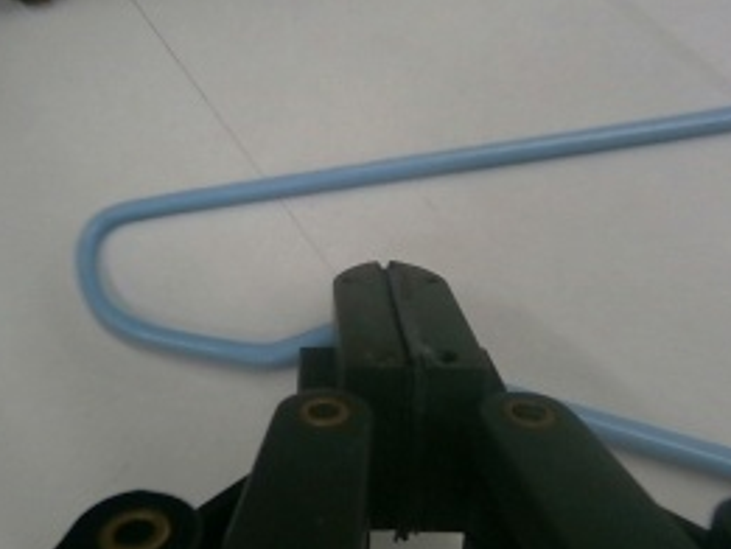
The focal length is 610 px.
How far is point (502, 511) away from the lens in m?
0.062

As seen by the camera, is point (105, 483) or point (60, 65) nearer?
point (105, 483)

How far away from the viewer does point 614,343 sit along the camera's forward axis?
0.389 ft

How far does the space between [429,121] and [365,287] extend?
6.1cm

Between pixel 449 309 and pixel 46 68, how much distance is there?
0.134m

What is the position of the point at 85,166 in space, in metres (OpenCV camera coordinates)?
(-0.068, -0.026, 0.145)

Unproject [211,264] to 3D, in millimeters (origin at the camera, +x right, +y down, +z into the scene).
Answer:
(-34, -2, 132)

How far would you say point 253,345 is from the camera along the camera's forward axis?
0.124 meters

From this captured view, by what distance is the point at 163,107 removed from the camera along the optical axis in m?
0.149

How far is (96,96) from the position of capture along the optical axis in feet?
0.501

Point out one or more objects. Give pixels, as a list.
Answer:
- blue wire (522, 158)

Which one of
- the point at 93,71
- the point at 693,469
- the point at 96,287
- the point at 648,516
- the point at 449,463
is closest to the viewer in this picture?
the point at 648,516

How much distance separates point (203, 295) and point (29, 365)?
4.1cm

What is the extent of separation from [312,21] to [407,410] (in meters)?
0.116

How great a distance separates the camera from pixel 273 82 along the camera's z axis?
0.149m

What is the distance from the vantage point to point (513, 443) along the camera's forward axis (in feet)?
0.210

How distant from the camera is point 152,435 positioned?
0.120m

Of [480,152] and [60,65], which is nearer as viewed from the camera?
[480,152]
